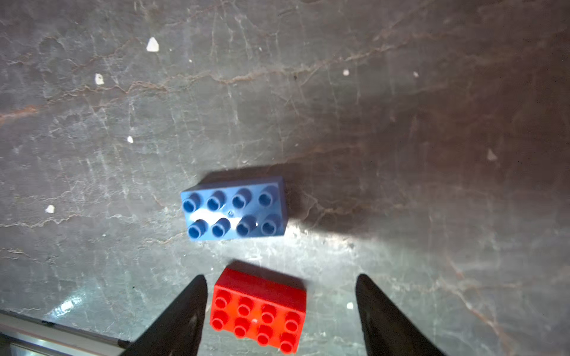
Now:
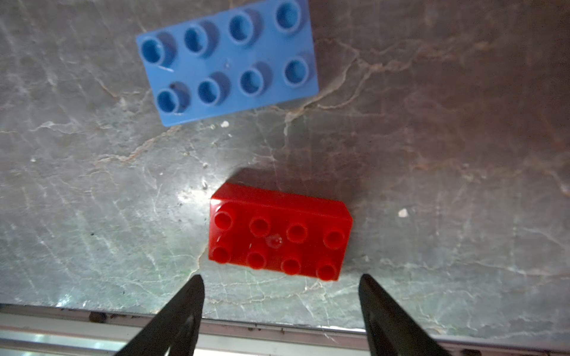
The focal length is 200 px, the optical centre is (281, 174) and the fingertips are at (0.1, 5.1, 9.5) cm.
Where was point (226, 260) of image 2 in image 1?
[220, 327]
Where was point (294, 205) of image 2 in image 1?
[268, 298]
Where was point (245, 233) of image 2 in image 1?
[234, 313]
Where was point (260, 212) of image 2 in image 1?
[245, 302]
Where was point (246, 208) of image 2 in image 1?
[236, 297]
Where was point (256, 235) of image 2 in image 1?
[241, 316]
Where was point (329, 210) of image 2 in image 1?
[291, 304]
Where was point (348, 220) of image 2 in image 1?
[302, 313]
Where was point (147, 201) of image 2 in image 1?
[173, 271]
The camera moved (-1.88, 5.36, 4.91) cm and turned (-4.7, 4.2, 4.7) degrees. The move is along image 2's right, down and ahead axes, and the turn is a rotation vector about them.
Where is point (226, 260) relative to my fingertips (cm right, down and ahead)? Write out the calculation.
In image 1: (220, 327)
Lens distortion: small, but non-square pixels can throw off triangulation
Depth by eye ≈ 9.3 cm
Right of the camera ≈ -2.6 cm
Down from the camera ≈ 3.7 cm
Offset = (right, down, depth) − fingertips = (-2.6, 3.7, 9.3) − (0.1, 5.1, 9.5) = (-2.7, -1.4, -0.2) cm
Would closing now pinch that exact spot? maybe
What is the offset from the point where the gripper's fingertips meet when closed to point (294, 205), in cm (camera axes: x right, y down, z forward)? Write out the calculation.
In image 1: (268, 298)
Lens distortion: small, but non-square pixels can throw off triangulation
Depth by eye ≈ 9.2 cm
Right of the camera = (x − centre x) × depth / focal length = (294 − 281) × 9.2 / 200 = 0.6 cm
Down from the camera = (y − centre y) × depth / focal length = (205 − 174) × 9.2 / 200 = 1.4 cm
Offset = (right, down, depth) − fingertips = (0.6, 1.4, 9.2) − (0.1, 5.1, 9.5) = (0.5, -3.7, -0.3) cm
Would closing now pinch that exact spot? no
